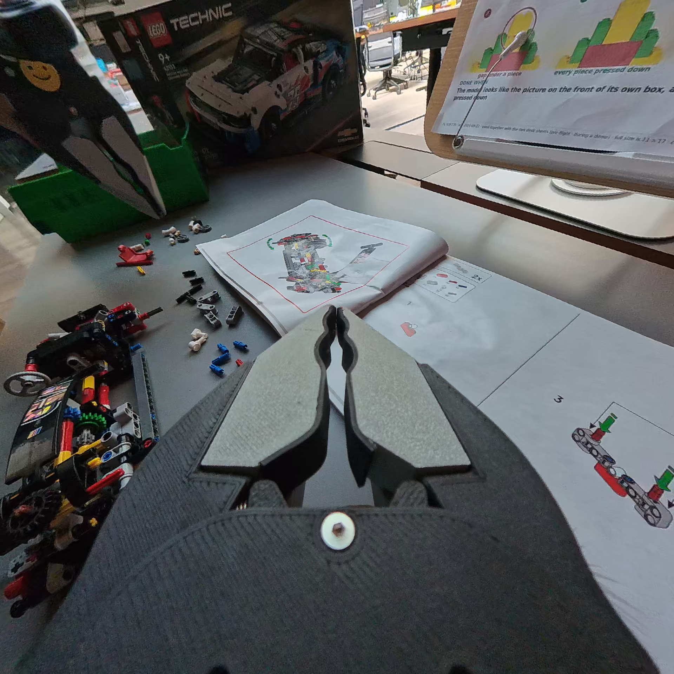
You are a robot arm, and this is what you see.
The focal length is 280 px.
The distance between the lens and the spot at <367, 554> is 4.7 centimeters.
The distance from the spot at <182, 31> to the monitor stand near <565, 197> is 70.1 centimeters.
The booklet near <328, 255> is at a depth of 32.0 centimeters.
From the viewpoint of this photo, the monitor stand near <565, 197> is 32.9 centimeters away.
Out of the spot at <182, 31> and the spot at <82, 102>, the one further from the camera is the spot at <182, 31>.
